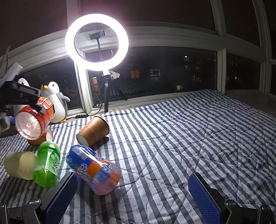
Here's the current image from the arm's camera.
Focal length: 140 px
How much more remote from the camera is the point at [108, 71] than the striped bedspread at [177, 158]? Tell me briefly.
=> Approximately 11.3 in.
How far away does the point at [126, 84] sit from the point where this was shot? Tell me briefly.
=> 30.3 in from the camera.
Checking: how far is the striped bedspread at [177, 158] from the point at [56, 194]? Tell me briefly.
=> They're about 11.4 in apart.
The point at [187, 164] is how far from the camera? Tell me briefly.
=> About 11.3 in.
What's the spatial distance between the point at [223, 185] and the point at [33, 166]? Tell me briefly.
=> About 17.8 in apart.
